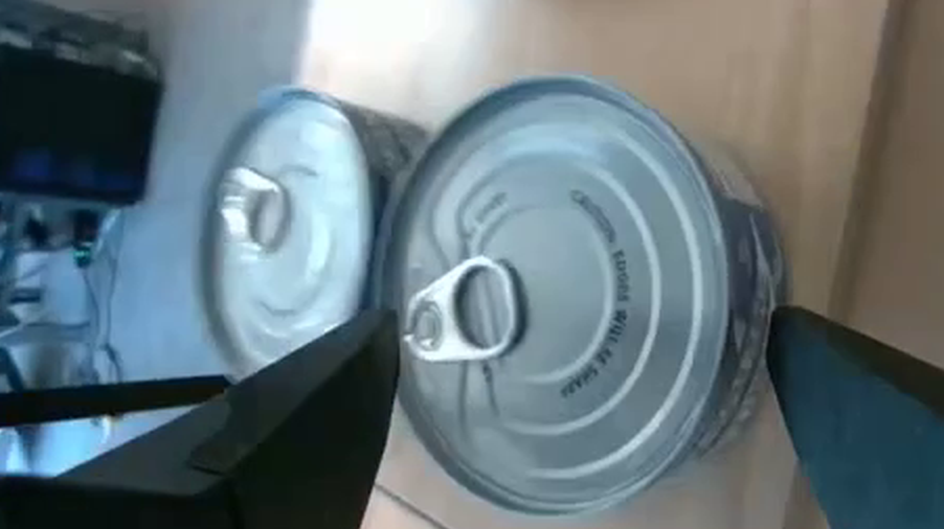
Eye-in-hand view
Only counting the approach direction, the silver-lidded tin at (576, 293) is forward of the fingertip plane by 0.018 meters.
